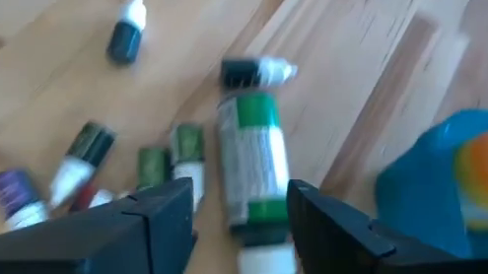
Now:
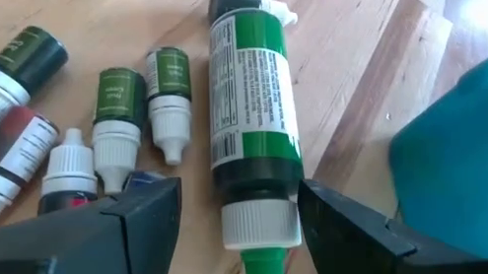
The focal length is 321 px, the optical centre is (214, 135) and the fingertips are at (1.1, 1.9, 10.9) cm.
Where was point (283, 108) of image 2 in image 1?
[276, 174]
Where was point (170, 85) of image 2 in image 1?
[187, 154]
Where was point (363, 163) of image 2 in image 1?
[354, 193]
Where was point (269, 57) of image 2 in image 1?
[265, 133]
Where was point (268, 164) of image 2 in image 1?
[268, 221]
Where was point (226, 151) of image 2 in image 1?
[236, 212]
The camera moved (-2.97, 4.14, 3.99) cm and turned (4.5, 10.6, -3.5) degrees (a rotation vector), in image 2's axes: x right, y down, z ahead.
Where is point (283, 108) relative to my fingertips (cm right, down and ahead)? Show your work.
Match in image 1: (276, 174)
Lens distortion: small
With the camera's turn undone = (276, 174) rotated by (-4.5, -10.6, 3.5) degrees = (213, 201)
Parallax in y = 201 − 108 = 93 px
Pixels from centre = 201 − 135 = 66 px
Depth = (focal length × move down − pixels from centre × move ahead) / parallax = (321 × 4.14 − 66 × 3.99) / 93 = (1328.94 − 263.34) / 93 = 1065.6 / 93 = 11.5 cm
Right of the camera = (x − centre x) × depth / focal length = (283 − 214) × 11.5 / 321 = 2.5 cm
Down from the camera = (y − centre y) × depth / focal length = (108 − 135) × 11.5 / 321 = -1.0 cm
Offset = (right, down, depth) − fingertips = (2.5, -1.0, 11.5) − (1.1, 1.9, 10.9) = (1.4, -2.9, 0.6) cm
Between the fingers? no
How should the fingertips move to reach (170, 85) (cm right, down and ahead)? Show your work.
Match in image 1: (187, 154)
Lens distortion: small
With the camera's turn undone = (187, 154) rotated by (-4.5, -10.6, 3.5) degrees = (123, 177)
Parallax in y = 177 − 85 = 92 px
Pixels from centre = 177 − 135 = 42 px
Depth = (focal length × move down − pixels from centre × move ahead) / parallax = (321 × 4.14 − 42 × 3.99) / 92 = (1328.94 − 167.58) / 92 = 1161.36 / 92 = 12.6 cm
Right of the camera = (x − centre x) × depth / focal length = (170 − 214) × 12.6 / 321 = -1.7 cm
Down from the camera = (y − centre y) × depth / focal length = (85 − 135) × 12.6 / 321 = -2.0 cm
Offset = (right, down, depth) − fingertips = (-1.7, -2.0, 12.6) − (1.1, 1.9, 10.9) = (-2.8, -3.9, 1.7) cm
Between the fingers? no
